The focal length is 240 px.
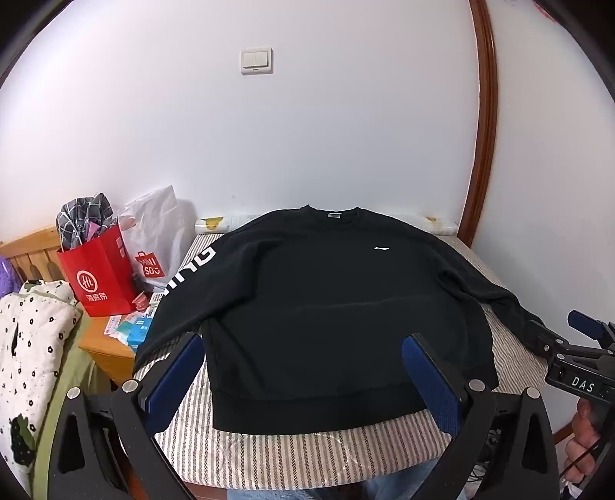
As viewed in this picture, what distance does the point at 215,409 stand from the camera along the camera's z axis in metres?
0.25

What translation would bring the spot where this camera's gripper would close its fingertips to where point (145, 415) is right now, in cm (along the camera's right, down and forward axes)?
(-5.2, 1.4, -7.8)

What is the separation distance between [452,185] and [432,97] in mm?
326

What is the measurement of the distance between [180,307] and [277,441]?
307 mm

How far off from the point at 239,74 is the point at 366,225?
22.91 inches

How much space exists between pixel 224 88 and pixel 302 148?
0.965 ft

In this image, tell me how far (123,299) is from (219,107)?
63.0 centimetres

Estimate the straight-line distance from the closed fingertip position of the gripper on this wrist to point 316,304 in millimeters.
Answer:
303

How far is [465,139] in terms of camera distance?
0.60 m

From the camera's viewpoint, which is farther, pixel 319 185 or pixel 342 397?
pixel 319 185

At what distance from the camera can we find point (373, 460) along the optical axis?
0.663 ft

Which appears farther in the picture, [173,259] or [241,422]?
[173,259]

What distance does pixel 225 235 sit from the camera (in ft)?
1.97

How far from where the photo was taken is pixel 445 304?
0.41m

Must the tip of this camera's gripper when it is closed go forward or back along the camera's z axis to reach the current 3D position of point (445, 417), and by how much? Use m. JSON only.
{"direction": "back", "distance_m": 0.071}

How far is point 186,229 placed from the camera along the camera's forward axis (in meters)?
0.66

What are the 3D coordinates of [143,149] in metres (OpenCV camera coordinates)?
(-0.500, -0.362, 0.541)

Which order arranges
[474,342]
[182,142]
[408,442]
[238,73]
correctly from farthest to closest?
[182,142] → [238,73] → [474,342] → [408,442]

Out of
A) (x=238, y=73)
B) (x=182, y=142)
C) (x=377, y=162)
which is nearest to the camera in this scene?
(x=238, y=73)

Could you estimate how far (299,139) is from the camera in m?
0.60

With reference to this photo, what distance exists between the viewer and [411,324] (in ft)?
1.22

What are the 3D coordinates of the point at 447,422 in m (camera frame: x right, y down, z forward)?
(0.049, 0.054, 0.057)

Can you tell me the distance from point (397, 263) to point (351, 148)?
0.36m

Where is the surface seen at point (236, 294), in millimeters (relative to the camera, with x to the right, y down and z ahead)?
(-125, 52, 423)

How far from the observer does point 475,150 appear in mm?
619

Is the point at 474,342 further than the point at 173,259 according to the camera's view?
No

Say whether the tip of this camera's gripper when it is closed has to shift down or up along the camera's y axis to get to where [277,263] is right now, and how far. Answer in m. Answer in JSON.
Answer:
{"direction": "up", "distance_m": 0.041}
